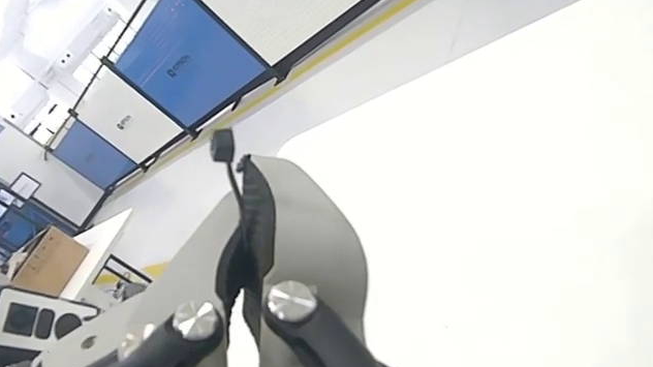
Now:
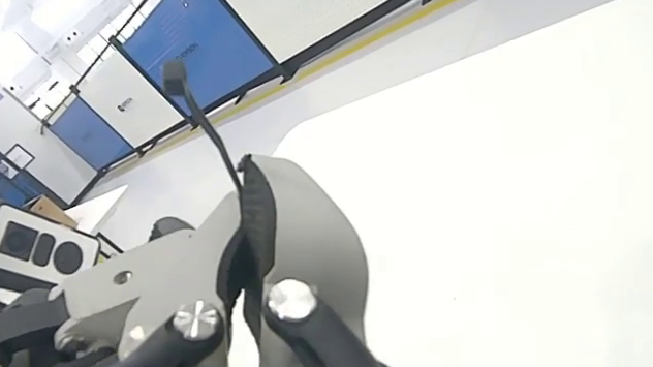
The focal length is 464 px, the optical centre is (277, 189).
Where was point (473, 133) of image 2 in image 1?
[447, 147]
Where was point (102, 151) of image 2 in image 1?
[107, 170]
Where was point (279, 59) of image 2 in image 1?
[271, 62]
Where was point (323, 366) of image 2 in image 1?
on the gripper
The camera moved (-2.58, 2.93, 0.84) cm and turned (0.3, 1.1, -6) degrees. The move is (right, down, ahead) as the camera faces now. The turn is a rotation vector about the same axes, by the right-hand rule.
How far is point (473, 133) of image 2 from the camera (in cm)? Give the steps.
In image 1: (447, 147)
Lens distortion: small
Corrected for the turn = (447, 147) rotated by (-0.3, -1.1, 6) degrees = (440, 167)
Shift in y = 167 - 133 = 34 px
Pixels from centre = 167 - 189 = -22 px
Depth = (focal length * move down - pixels from centre * move ahead) / shift = (464 * 2.93 - (-22) * 0.84) / 34 = (1359.52 - (-18.48)) / 34 = 1378 / 34 = 40.5 cm
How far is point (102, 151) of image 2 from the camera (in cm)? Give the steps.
In image 1: (107, 170)
Lens distortion: small
Corrected for the turn = (107, 170) rotated by (-0.3, -1.1, 6) degrees = (100, 154)
Shift in y = 154 - 151 = 3 px, too small to triangulate
Depth ~ 484.8 cm
